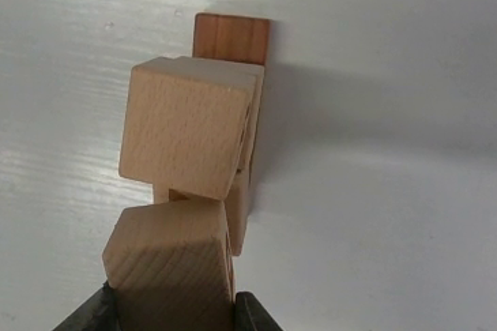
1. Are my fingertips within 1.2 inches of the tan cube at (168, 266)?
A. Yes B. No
A. Yes
